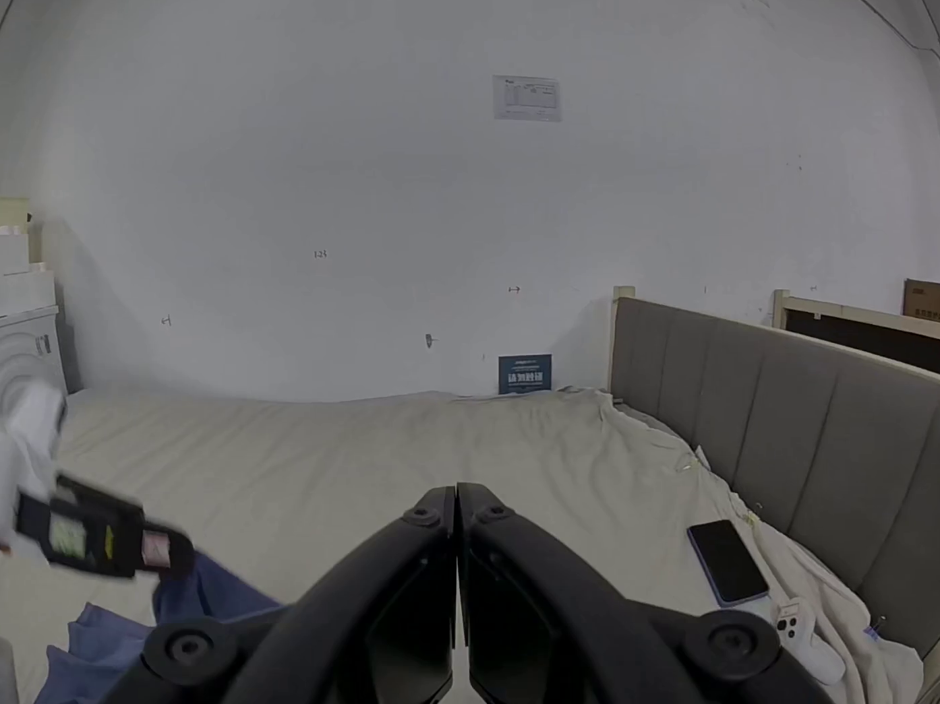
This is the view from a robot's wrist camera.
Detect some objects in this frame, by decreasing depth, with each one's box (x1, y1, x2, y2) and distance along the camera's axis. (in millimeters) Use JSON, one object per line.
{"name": "dark blue sign", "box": [499, 354, 552, 394], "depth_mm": 1243}
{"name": "black smartphone", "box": [688, 520, 769, 608], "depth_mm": 354}

